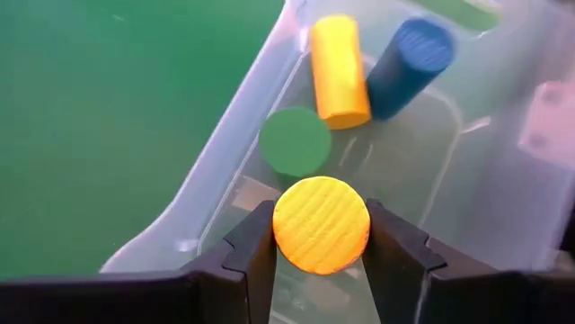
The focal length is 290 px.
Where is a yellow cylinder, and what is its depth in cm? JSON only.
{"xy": [322, 224], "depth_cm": 8.8}
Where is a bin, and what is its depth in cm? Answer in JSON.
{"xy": [225, 135], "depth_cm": 19.2}
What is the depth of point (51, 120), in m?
0.191
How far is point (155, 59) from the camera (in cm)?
19.9
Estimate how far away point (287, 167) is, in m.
0.139
